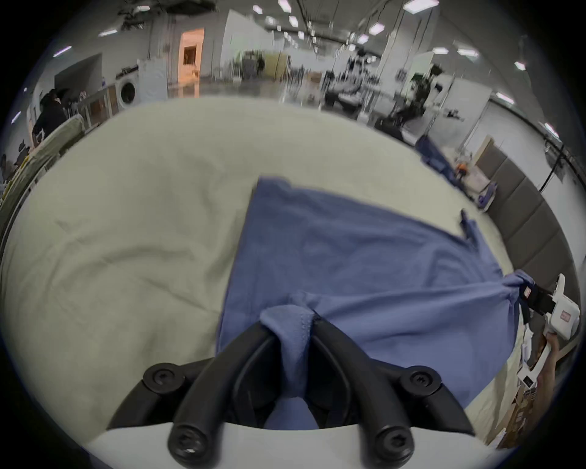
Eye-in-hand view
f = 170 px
Operator: Length of the straight line joining pixel (347,94) and pixel (212,138)?
[1] 1915 millimetres [2] 3828 millimetres
Robot: 2
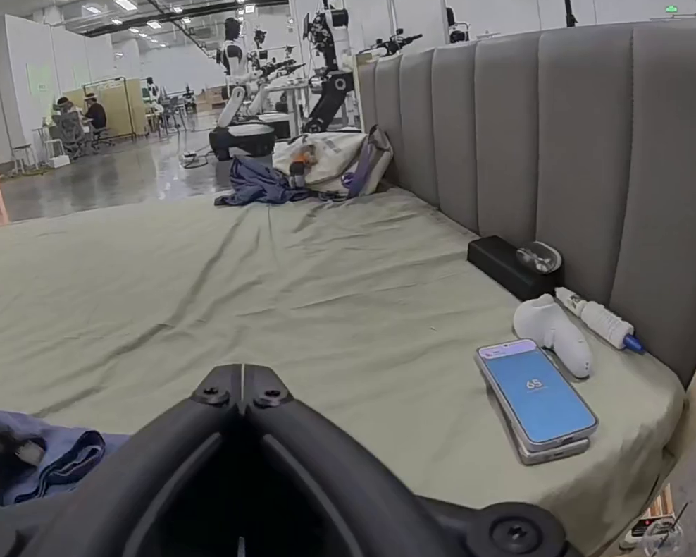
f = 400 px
Operator: Length of the straight line joining pixel (158,217) and pixel (128,336)?
[1] 584 millimetres [2] 1131 millimetres
Robot: 1
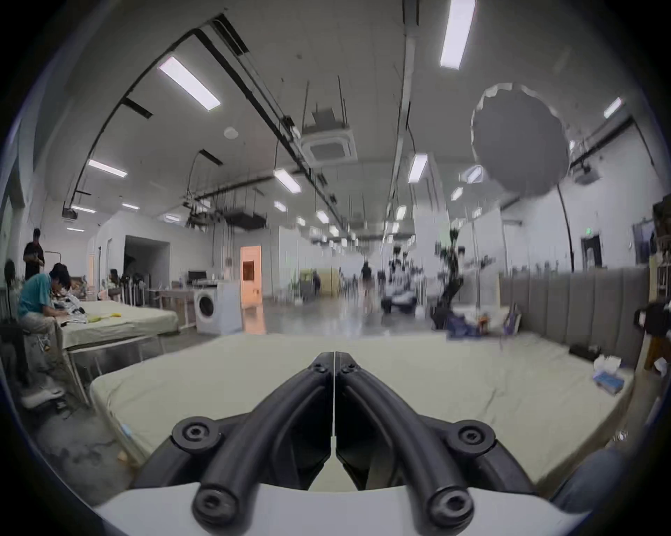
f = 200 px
Operator: Length of the straight line joining pixel (220,328) and pixel (248,354)?
[1] 2107 millimetres [2] 3485 millimetres
Robot: 1
